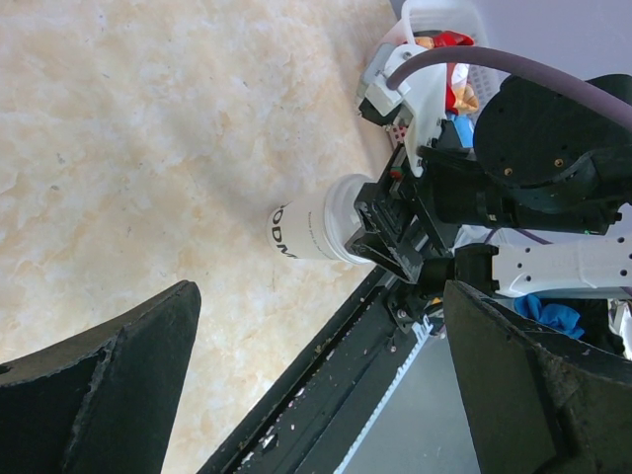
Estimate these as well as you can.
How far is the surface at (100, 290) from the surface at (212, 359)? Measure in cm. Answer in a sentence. From the surface at (100, 290) to the surface at (212, 359) it is 13.2cm.
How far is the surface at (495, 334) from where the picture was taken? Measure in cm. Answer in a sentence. Measured from the camera, the surface at (495, 334) is 10.4cm away.
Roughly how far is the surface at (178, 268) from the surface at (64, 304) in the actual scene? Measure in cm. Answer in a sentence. The distance of the surface at (178, 268) from the surface at (64, 304) is about 10.4cm.
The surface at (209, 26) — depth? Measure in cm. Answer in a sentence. The distance between the camera and the surface at (209, 26) comes out to 47.5cm.
